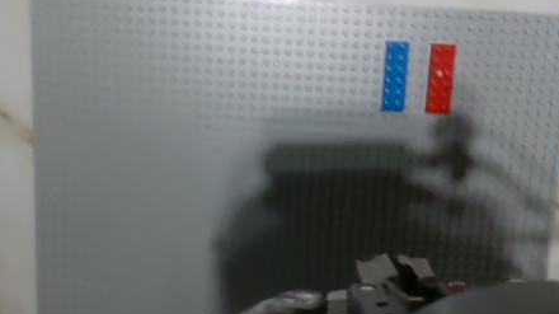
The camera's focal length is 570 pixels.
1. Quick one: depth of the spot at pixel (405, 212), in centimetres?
Approximately 42.6 cm
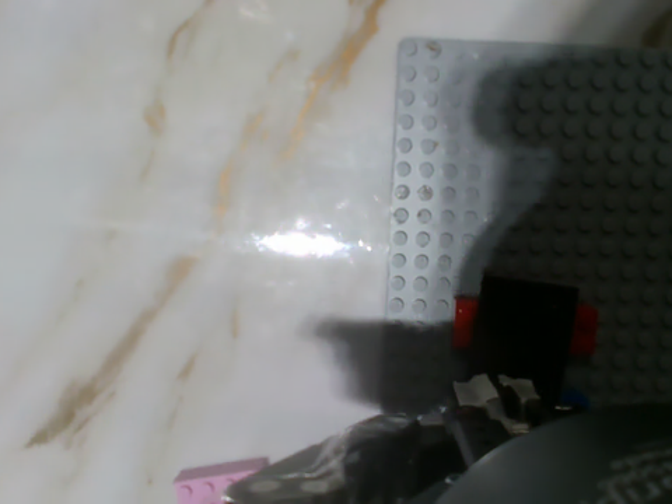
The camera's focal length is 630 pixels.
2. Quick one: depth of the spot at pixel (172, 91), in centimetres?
Approximately 22.3 cm
